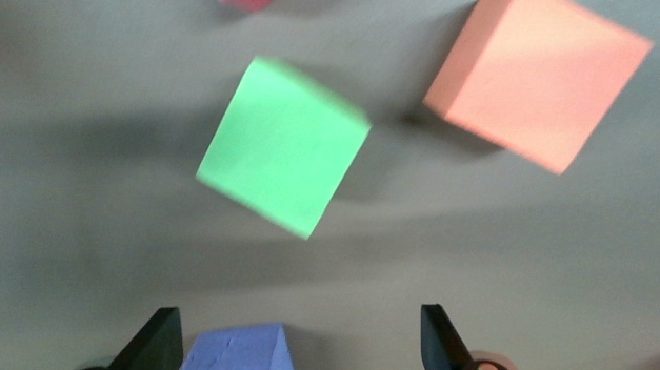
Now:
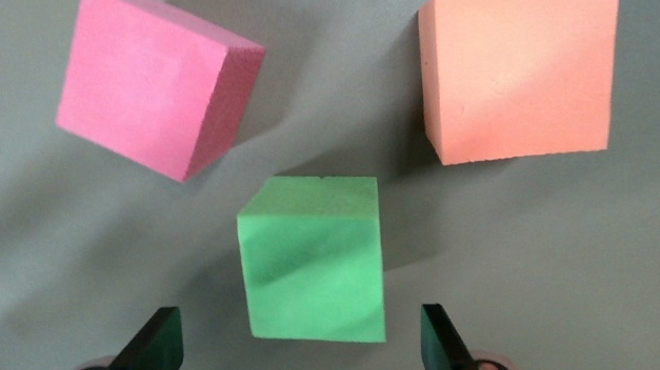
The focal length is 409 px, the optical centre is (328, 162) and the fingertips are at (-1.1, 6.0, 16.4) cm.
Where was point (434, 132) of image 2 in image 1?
[443, 94]
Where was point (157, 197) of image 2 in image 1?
[162, 14]
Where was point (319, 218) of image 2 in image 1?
[322, 109]
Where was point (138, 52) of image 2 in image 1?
out of view
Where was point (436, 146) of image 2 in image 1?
[439, 104]
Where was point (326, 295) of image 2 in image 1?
[283, 174]
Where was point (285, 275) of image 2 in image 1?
[260, 138]
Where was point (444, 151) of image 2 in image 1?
[453, 106]
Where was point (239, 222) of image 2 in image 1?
[246, 73]
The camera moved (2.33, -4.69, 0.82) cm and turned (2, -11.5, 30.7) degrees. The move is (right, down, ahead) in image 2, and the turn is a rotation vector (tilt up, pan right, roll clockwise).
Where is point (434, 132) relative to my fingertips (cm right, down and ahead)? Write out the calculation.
Match in image 1: (443, 94)
Lens distortion: small
With the camera's turn undone = (443, 94) rotated by (-2, 11.5, -30.7) degrees = (481, 29)
Disparity in y = 29 - 132 = -103 px
Pixels from centre = 29 - 162 = -133 px
Depth = (focal length * move down - pixels from centre * move ahead) / disparity = (409 * (-4.69) - (-133) * 0.82) / (-103) = (-1918.21 - (-109.06)) / (-103) = -1809.15 / (-103) = 17.6 cm
Right of the camera = (x - centre x) * depth / focal length = (434 - 328) * 17.6 / 409 = 4.6 cm
Down from the camera = (y - centre y) * depth / focal length = (132 - 162) * 17.6 / 409 = -1.3 cm
From the fingertips = (right, down, depth) - fingertips = (4.6, -1.3, 17.6) - (-1.1, 6.0, 16.4) = (5.7, -7.3, 1.2) cm
Between the fingers? no
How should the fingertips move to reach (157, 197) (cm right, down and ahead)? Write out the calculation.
Match in image 1: (162, 14)
Lens distortion: small
With the camera's turn undone = (162, 14) rotated by (-2, 11.5, -30.7) degrees = (206, 115)
Disparity in y = 115 - 197 = -82 px
Pixels from centre = 115 - 162 = -47 px
Depth = (focal length * move down - pixels from centre * move ahead) / disparity = (409 * (-4.69) - (-47) * 0.82) / (-82) = (-1918.21 - (-38.54)) / (-82) = -1879.67 / (-82) = 22.9 cm
Right of the camera = (x - centre x) * depth / focal length = (157 - 328) * 22.9 / 409 = -9.6 cm
Down from the camera = (y - centre y) * depth / focal length = (197 - 162) * 22.9 / 409 = 2.0 cm
From the fingertips = (right, down, depth) - fingertips = (-9.6, 2.0, 22.9) - (-1.1, 6.0, 16.4) = (-8.5, -4.0, 6.5) cm
Between the fingers? no
